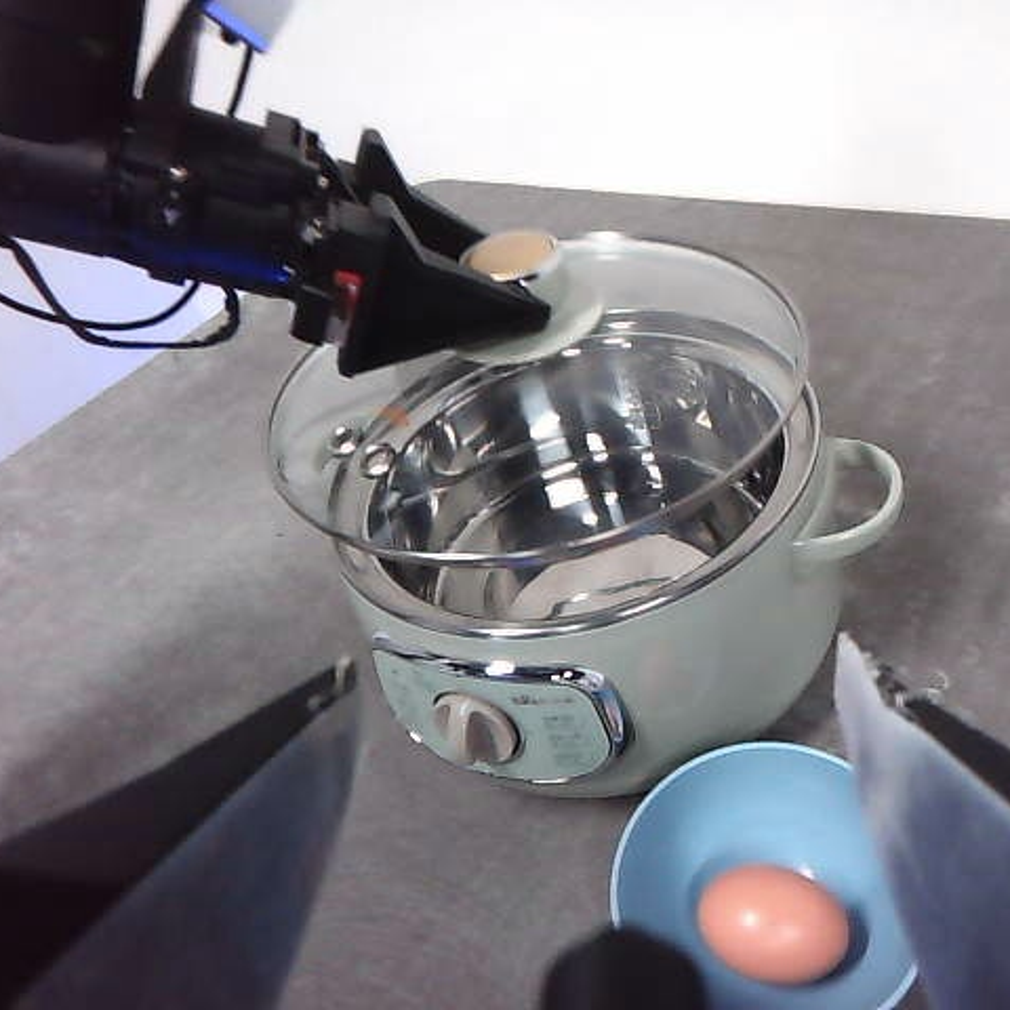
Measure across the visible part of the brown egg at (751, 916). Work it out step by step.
Real span ≈ 5.6 cm
Endpoints: (701, 896), (844, 953)
Apparent span = √((844 - 701)² + (953 - 896)²) = 154 px
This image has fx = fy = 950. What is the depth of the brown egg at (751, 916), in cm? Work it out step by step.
Distance = focal length × real span / apparent span = 950 × 5.6 / 154 = 34.5 cm
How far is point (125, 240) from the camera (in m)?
0.32
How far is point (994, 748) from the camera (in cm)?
10.5
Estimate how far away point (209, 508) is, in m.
0.69
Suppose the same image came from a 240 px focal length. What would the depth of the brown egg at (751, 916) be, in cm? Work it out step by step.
Distance = focal length × real span / apparent span = 240 × 5.6 / 154 = 8.7 cm
